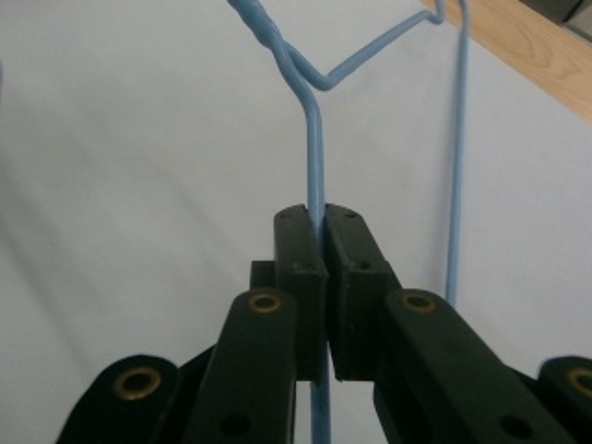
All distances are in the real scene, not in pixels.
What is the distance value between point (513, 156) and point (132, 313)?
0.20m

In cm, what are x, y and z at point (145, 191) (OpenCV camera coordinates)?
(-7.1, -1.4, 18.7)

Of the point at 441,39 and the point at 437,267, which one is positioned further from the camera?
the point at 441,39

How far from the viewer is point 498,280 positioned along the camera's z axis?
183 mm

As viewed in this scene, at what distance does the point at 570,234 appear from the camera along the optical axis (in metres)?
0.20

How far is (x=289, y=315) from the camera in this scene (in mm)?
69

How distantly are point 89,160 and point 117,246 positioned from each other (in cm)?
5.1

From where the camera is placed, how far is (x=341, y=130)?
21.6 centimetres

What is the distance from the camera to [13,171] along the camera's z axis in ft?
0.61

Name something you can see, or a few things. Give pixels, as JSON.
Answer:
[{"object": "blue wire hanger", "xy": [313, 139]}]

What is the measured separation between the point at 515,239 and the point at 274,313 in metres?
0.17

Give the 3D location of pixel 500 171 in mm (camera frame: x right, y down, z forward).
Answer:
(106, -26, 213)

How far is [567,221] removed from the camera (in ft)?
0.66

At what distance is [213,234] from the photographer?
0.18 meters

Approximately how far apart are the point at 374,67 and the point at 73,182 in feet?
0.59

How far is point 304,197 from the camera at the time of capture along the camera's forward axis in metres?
0.19

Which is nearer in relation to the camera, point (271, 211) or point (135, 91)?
point (271, 211)

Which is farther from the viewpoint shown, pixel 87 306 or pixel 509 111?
pixel 509 111
